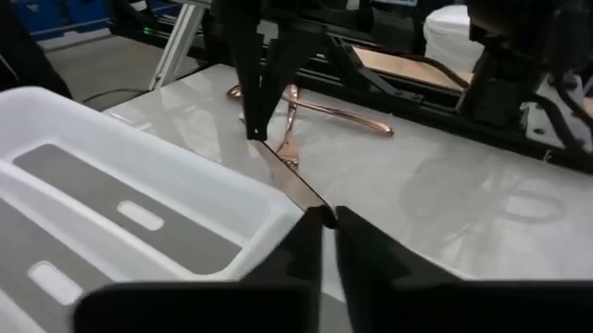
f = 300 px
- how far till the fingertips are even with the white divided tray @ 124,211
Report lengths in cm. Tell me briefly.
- About 9.0 centimetres along the axis.
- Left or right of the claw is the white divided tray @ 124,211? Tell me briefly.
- The white divided tray @ 124,211? left.
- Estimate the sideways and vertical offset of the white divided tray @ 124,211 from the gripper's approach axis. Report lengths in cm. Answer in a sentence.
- You'd move 13.2 centimetres left and 4.6 centimetres down.
